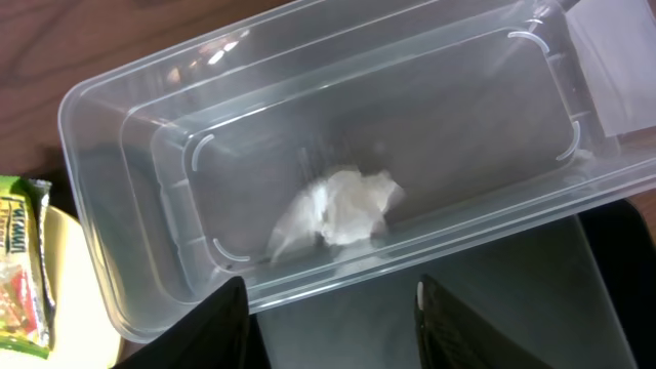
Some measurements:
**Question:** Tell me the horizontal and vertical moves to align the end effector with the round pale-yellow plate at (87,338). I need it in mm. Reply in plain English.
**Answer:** Needs 182 millimetres to the left and 142 millimetres down to point at the round pale-yellow plate at (87,338).

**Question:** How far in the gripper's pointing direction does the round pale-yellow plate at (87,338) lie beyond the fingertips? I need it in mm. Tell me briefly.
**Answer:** Something like 106 millimetres.

